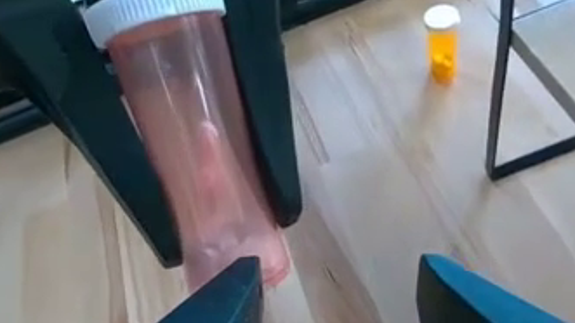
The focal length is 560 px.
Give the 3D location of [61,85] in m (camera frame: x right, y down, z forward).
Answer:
(-0.043, -0.014, 0.109)

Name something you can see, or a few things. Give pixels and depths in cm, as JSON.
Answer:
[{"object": "translucent pink white-capped bottle", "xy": [190, 129], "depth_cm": 11.3}]

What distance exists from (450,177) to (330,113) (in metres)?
0.121

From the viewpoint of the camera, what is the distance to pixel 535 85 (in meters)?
0.457

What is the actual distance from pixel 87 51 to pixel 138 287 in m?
0.354

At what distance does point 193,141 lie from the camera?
0.113 m

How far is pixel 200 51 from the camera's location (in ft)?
0.369

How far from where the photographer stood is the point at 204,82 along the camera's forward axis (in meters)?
0.113

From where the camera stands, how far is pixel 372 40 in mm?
534

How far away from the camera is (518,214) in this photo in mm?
396

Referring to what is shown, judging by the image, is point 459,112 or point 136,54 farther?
point 459,112

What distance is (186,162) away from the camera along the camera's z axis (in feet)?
0.374

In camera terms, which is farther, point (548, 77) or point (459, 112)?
point (459, 112)

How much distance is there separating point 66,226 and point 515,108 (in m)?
0.388

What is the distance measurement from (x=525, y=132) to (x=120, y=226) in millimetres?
336

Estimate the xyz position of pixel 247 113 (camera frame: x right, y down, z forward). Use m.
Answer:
(-0.008, -0.010, 0.117)

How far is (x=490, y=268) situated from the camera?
0.378 meters

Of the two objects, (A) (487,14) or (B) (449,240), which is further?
(A) (487,14)
